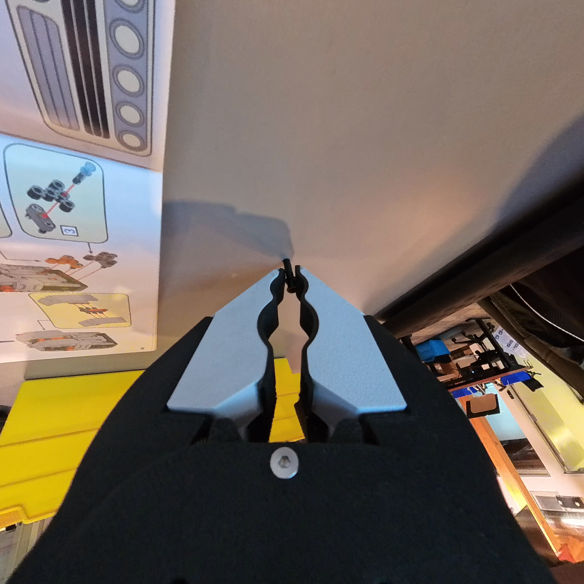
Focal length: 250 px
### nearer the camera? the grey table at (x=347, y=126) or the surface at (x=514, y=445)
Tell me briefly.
The grey table at (x=347, y=126), I think.

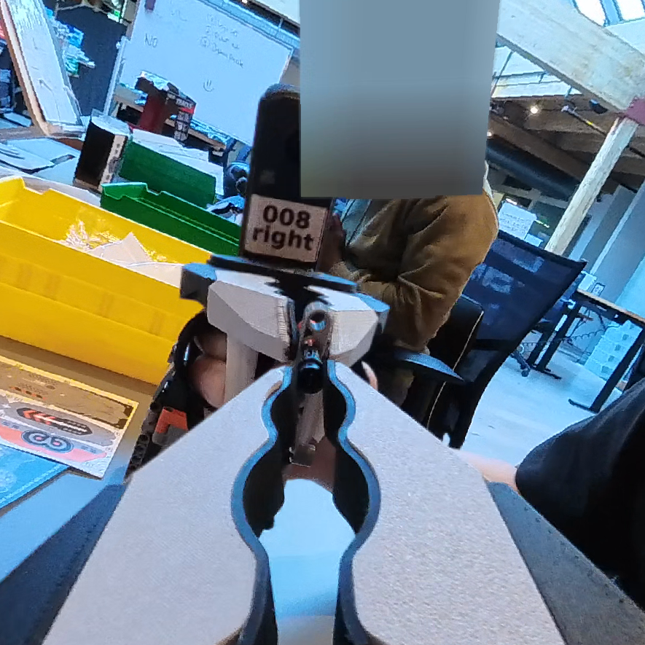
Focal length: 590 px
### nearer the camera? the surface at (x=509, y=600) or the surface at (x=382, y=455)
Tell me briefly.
The surface at (x=509, y=600), I think.

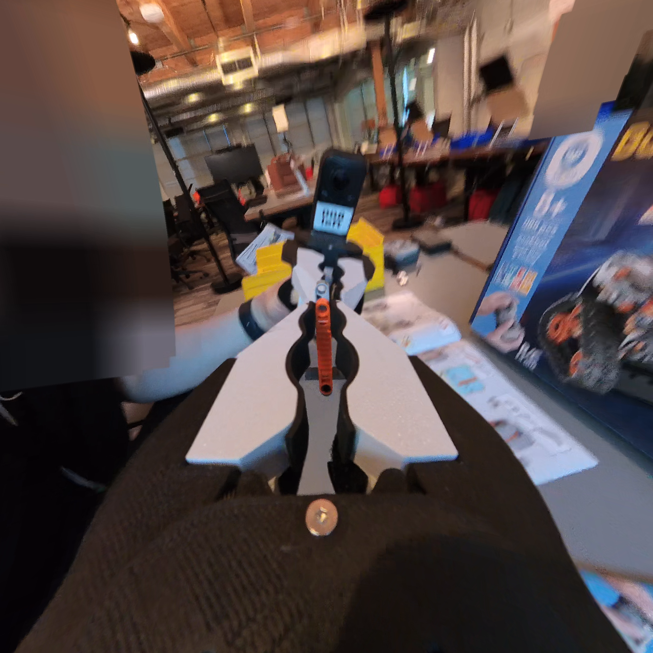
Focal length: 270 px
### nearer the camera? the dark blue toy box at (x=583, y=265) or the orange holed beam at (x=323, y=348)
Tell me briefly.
The orange holed beam, I think.

